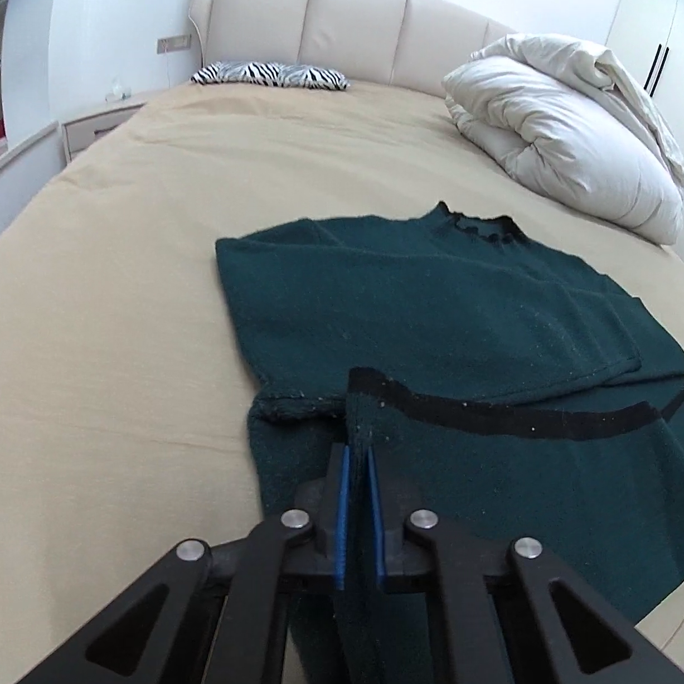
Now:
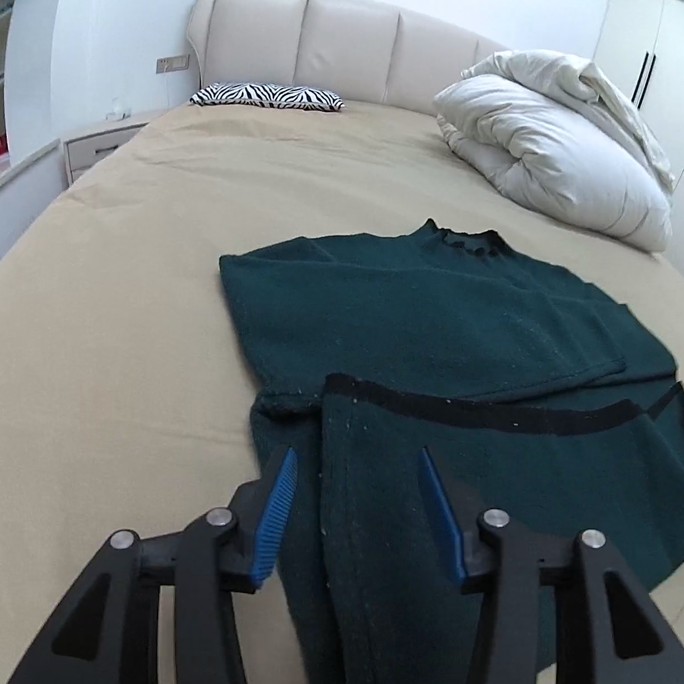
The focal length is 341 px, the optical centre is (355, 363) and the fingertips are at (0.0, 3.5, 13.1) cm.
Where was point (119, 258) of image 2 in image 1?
[109, 243]
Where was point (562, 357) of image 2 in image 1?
[580, 354]
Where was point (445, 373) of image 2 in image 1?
[461, 373]
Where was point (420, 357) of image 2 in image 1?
[434, 354]
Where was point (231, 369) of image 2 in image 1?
[227, 368]
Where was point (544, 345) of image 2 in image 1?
[562, 341]
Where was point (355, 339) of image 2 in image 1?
[363, 333]
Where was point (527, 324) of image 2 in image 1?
[545, 318]
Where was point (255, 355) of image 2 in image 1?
[253, 352]
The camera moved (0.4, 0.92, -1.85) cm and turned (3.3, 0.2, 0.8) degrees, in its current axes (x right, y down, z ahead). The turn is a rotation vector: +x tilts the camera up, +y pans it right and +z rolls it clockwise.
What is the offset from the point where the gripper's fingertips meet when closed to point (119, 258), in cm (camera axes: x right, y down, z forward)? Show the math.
In image 1: (109, 243)
Lens distortion: too large to triangulate
Estimated depth ≈ 23.1 cm
Right of the camera ≈ -20.3 cm
Down from the camera ≈ -9.0 cm
Offset = (right, down, depth) - fingertips = (-20.3, -9.0, 23.1) - (0.0, 3.5, 13.1) = (-20.3, -12.5, 10.0) cm
Between the fingers? no
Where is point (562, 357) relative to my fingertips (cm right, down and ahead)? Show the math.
In image 1: (580, 354)
Lens distortion: too large to triangulate
Estimated depth ≈ 24.4 cm
Right of the camera ≈ 17.1 cm
Down from the camera ≈ -0.5 cm
Offset = (right, down, depth) - fingertips = (17.1, -0.5, 24.4) - (0.0, 3.5, 13.1) = (17.1, -4.0, 11.3) cm
Between the fingers? no
